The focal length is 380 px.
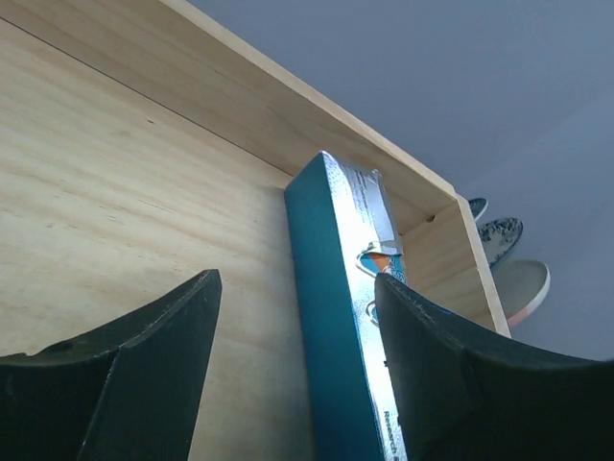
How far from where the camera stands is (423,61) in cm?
52.2

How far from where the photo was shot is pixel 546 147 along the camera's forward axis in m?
0.68

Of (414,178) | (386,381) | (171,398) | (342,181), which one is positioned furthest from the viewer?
(414,178)

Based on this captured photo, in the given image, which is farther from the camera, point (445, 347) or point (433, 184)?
point (433, 184)

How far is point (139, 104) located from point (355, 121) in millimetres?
118

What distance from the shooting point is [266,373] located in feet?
0.54

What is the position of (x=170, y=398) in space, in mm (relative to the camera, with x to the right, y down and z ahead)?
(-33, 42, 95)

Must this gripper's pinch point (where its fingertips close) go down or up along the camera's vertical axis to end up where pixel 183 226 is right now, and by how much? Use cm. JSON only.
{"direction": "up", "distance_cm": 2.2}

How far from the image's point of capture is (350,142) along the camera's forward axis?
0.22 metres

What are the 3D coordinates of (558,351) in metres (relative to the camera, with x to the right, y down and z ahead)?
(0.446, 0.201, 0.639)

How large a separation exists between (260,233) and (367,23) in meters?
0.38

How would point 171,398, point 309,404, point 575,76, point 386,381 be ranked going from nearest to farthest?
point 171,398 → point 386,381 → point 309,404 → point 575,76

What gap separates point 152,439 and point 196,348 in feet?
0.11

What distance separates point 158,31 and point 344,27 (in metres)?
0.35

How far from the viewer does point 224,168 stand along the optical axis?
0.684 feet

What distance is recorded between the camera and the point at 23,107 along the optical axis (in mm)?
156

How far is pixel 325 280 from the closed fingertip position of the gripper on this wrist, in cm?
3.3

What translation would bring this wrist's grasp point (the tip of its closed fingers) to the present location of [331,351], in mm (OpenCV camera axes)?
(15, 34, 16)

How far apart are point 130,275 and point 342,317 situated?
0.292 feet

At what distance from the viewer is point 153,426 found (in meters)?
0.08

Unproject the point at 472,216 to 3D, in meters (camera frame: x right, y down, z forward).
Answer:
(0.117, -0.012, 0.254)

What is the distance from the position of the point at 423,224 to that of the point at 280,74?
144 mm

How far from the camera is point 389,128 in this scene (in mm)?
610

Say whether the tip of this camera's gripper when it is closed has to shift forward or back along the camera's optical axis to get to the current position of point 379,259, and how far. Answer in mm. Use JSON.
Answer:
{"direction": "forward", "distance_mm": 34}

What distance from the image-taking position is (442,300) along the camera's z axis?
0.749 feet

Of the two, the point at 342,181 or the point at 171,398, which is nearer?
the point at 171,398

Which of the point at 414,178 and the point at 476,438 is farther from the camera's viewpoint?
the point at 414,178
